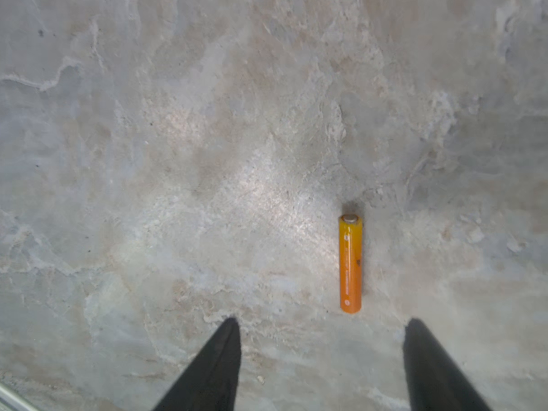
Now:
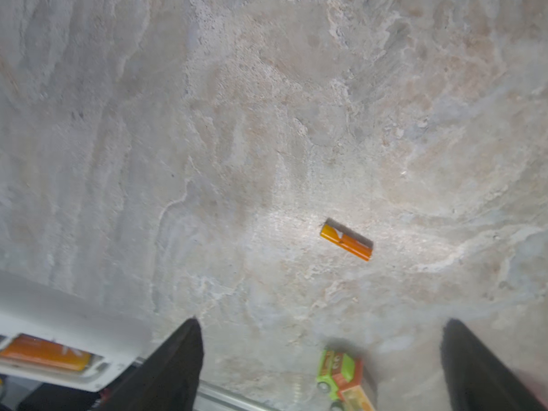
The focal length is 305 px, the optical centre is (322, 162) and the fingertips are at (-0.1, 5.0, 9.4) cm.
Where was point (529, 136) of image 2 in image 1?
out of view
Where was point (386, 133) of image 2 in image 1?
[458, 224]
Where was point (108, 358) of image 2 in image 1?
out of view
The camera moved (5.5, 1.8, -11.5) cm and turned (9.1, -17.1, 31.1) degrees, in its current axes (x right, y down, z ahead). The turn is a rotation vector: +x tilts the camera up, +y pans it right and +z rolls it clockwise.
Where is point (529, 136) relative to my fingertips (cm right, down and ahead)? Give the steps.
Same point in image 1: out of view, so can't triangulate
Depth by eye ≈ 19.4 cm
Right of the camera ≈ 13.3 cm
Down from the camera ≈ -1.5 cm
From the fingertips = (right, down, depth) − fingertips = (13.3, -1.5, 19.4) − (-0.1, 5.0, 9.4) = (13.4, -6.5, 10.0) cm
Would the fingertips close on that exact spot? no
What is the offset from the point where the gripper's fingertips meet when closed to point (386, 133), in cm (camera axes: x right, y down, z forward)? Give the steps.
Same point in image 1: (458, 224)
Lens distortion: small
Without the rotation = (458, 224) rotated by (-9.1, 17.1, -31.1) degrees = (623, 164)
Parallax in x = 623 − 386 = 237 px
Pixels from centre = 623 − 322 = 301 px
Depth = (focal length × move right − pixels from centre × move ahead) ÷ parallax = (305 × 5.5 − 301 × (-11.5)) ÷ 237 = (1677.5 − (-3461.5)) ÷ 237 = 5139 ÷ 237 = 21.7 cm
Right of the camera ≈ 4.6 cm
Down from the camera ≈ -1.9 cm
From the fingertips = (right, down, depth) − fingertips = (4.6, -1.9, 21.7) − (-0.1, 5.0, 9.4) = (4.7, -6.9, 12.3) cm
Would the fingertips close on that exact spot? no
